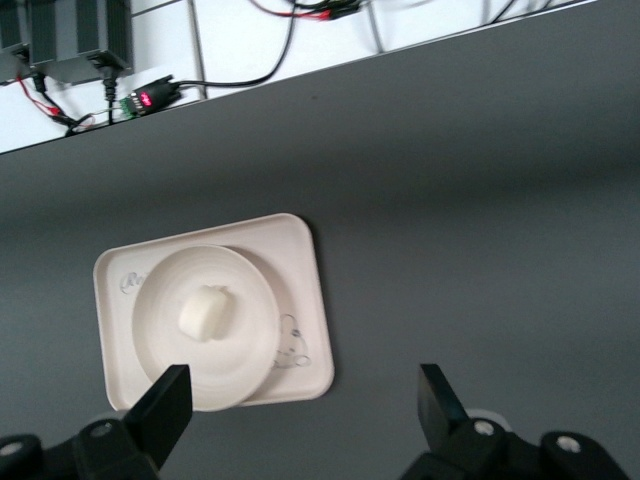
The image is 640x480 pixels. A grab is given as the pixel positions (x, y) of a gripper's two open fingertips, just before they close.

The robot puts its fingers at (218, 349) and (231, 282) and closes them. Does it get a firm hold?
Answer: No

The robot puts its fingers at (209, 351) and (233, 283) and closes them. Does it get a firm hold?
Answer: No

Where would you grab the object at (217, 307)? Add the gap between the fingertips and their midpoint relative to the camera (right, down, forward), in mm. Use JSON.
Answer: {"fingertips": [[202, 347], [213, 278]], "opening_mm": 85, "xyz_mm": [-139, 87, 469]}

